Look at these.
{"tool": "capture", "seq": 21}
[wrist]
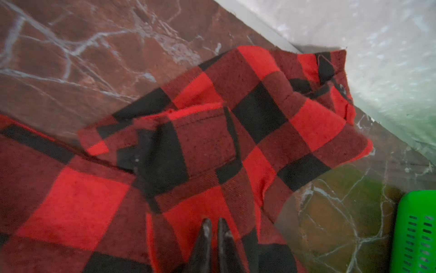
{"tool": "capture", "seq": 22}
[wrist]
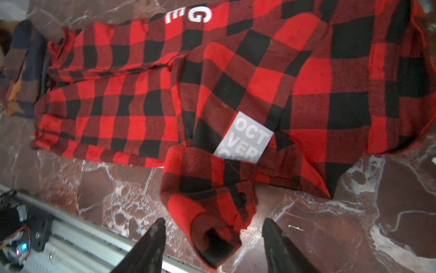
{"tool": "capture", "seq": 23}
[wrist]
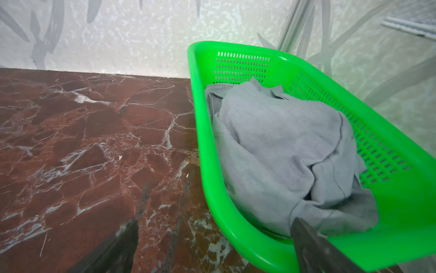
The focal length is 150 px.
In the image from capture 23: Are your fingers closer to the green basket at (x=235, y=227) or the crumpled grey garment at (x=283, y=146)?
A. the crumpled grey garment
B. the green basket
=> B. the green basket
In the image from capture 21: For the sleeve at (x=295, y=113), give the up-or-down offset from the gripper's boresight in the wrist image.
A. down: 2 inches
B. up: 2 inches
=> B. up: 2 inches
